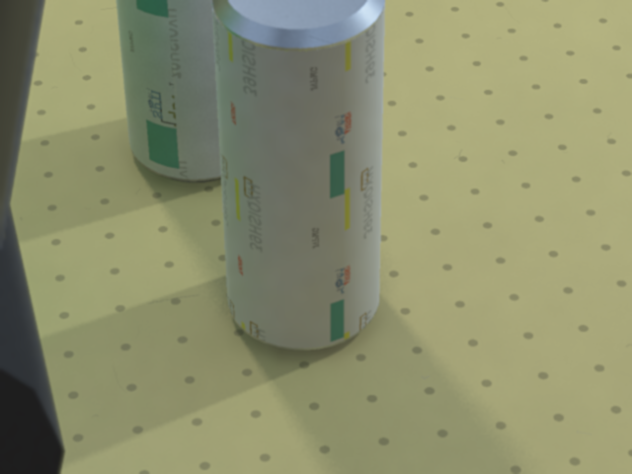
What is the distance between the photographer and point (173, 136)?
2.324 ft

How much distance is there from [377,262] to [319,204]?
0.162 feet

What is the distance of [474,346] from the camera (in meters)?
0.660

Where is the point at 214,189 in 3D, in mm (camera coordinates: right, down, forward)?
(-38, -18, 724)

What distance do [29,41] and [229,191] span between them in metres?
0.290

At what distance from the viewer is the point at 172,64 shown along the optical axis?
68.6 cm

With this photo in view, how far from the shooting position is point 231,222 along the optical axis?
0.633 metres

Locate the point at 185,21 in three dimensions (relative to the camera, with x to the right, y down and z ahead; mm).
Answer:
(-46, -75, 673)

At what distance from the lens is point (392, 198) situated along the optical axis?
0.719 metres

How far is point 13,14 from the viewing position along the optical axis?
32.5 cm

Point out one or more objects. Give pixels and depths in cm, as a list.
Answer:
- can [300,165]: 60.0 cm

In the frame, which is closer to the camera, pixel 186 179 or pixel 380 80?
pixel 380 80

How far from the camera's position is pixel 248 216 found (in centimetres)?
62.2

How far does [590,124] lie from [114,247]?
7.62 inches

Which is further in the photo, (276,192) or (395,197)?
(395,197)

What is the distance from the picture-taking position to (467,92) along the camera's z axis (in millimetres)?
768

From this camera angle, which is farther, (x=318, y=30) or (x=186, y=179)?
(x=186, y=179)

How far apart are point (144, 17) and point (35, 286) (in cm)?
10.3
